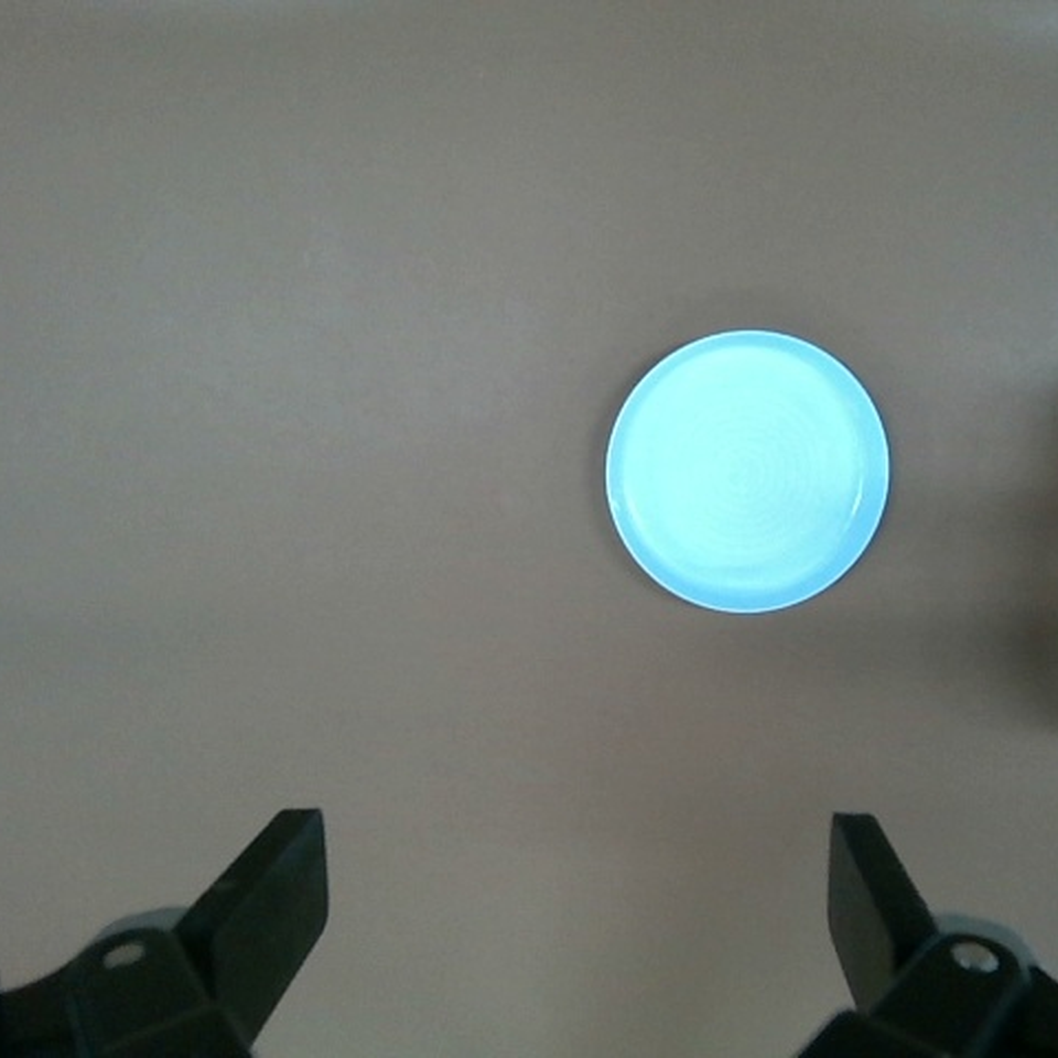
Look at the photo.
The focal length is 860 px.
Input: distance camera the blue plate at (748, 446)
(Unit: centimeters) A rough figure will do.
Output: approximately 57 cm
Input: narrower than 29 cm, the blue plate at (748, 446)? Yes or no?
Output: yes
